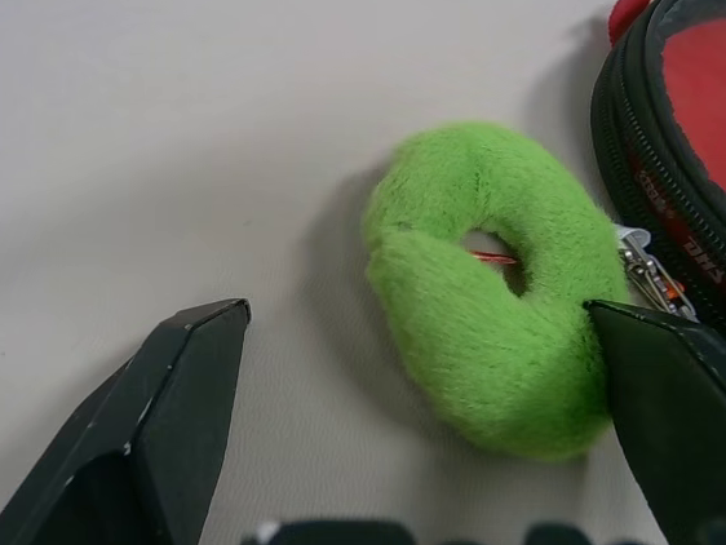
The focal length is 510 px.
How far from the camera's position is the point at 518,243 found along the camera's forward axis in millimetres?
114

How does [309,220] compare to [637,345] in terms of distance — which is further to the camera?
[309,220]

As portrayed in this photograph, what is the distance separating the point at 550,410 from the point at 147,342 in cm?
6.7

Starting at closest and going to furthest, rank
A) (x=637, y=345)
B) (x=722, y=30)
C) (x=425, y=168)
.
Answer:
(x=637, y=345), (x=425, y=168), (x=722, y=30)

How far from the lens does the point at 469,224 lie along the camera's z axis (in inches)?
4.45

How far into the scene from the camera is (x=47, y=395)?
9.2 cm

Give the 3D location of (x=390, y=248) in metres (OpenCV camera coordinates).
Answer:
(0.005, -0.004, 0.097)

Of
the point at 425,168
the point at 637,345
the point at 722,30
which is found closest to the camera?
the point at 637,345

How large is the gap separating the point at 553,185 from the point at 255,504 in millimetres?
90

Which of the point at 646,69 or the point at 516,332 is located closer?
the point at 516,332

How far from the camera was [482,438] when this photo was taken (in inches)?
3.52

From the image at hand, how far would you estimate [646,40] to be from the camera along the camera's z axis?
13.2 centimetres

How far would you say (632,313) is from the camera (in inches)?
3.23

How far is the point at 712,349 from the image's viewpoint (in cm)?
6.9

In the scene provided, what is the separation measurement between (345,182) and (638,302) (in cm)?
7.6

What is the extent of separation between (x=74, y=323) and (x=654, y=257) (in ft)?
0.423

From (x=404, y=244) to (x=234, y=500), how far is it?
0.181ft

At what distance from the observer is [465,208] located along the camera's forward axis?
0.111 meters

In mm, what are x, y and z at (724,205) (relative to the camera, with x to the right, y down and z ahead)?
(80, -15, 109)

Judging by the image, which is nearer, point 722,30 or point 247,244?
point 247,244

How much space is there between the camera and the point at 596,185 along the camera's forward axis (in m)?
0.142

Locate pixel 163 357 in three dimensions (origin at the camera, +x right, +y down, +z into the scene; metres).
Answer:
(-0.027, 0.012, 0.069)
